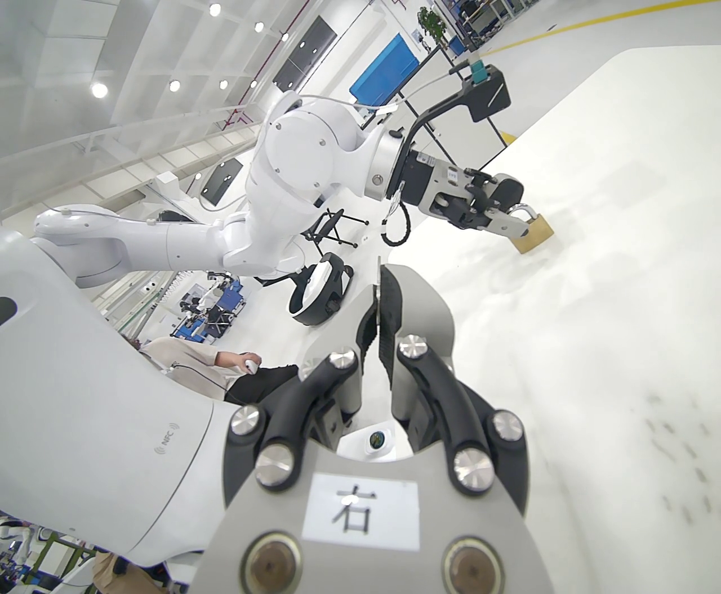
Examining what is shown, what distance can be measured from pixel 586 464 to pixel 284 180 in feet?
1.182

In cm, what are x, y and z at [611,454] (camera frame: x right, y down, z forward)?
(16.3, 11.6, 16.4)

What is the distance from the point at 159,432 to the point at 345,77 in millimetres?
6236

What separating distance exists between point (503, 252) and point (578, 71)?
2806 millimetres

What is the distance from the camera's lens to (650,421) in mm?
159

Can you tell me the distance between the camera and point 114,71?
2808 millimetres

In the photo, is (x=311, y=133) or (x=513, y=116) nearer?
(x=311, y=133)

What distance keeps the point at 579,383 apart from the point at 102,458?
48.3cm

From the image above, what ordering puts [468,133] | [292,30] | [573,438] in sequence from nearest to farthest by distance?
1. [573,438]
2. [468,133]
3. [292,30]

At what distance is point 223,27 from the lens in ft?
12.171

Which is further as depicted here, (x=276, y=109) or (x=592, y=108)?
(x=592, y=108)

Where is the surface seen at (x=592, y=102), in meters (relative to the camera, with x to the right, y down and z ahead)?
(0.363, -0.282, 0.405)

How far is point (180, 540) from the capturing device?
280 mm

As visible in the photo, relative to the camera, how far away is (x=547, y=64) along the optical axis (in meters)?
2.539

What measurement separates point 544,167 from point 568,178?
6.3 cm

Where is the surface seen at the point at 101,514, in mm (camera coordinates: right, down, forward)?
(-290, 260, 254)

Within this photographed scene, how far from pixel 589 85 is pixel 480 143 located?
6.053 ft

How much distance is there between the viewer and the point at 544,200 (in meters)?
0.363

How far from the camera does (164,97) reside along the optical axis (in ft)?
12.362

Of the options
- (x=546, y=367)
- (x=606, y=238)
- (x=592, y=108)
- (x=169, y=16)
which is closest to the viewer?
(x=546, y=367)

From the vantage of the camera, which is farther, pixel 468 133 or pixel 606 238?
pixel 468 133

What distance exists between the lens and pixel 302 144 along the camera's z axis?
271 mm

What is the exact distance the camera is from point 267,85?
5.277 meters
